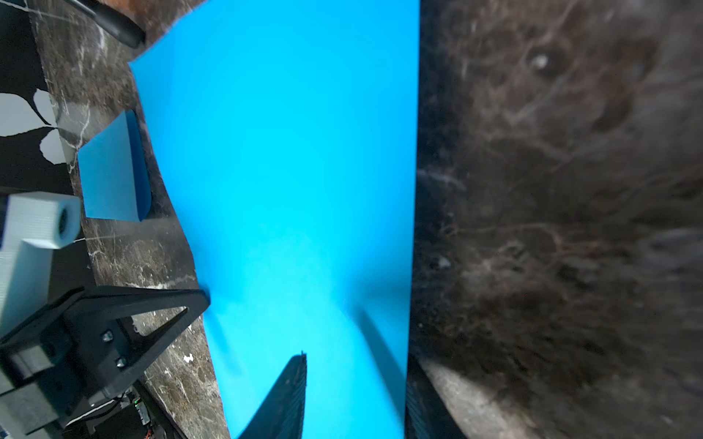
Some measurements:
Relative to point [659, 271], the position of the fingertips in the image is lower.
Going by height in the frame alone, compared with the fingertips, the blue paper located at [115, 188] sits higher.
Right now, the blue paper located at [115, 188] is 0.353 m from the gripper tips.
